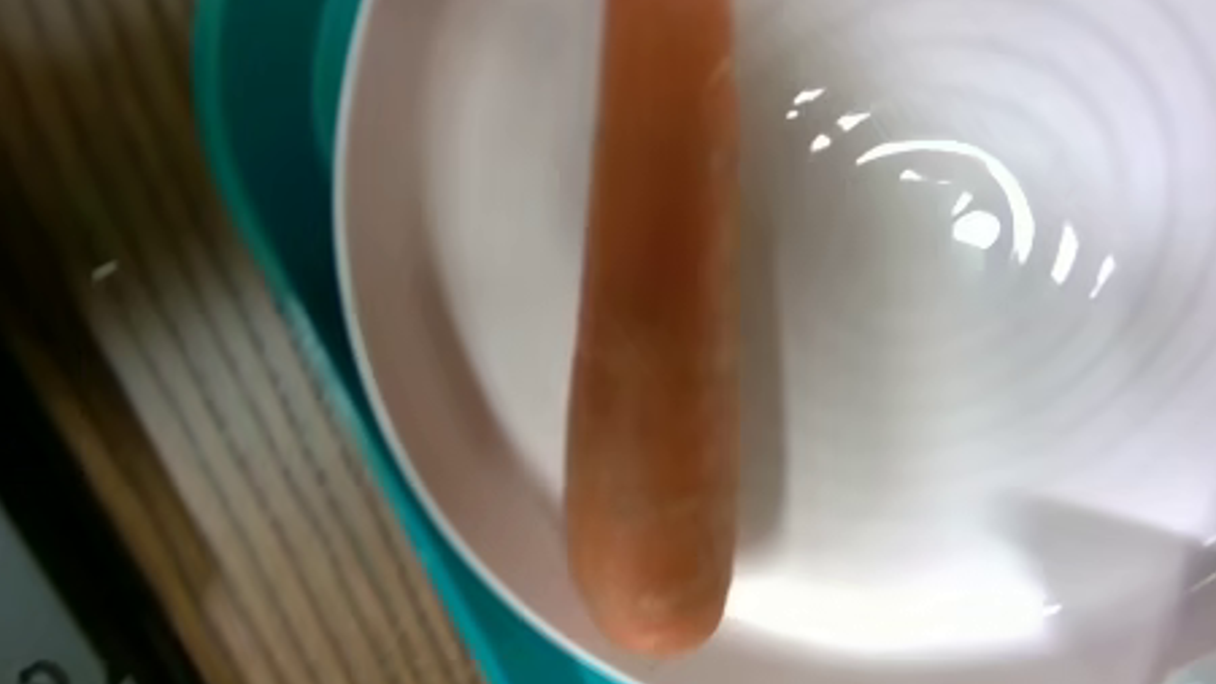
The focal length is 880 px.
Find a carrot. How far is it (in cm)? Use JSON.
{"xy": [652, 431], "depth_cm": 13.5}
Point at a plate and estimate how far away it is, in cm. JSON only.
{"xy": [1068, 174], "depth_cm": 13.7}
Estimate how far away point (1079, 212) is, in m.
0.139
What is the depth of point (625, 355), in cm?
13.3
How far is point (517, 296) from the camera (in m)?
0.160
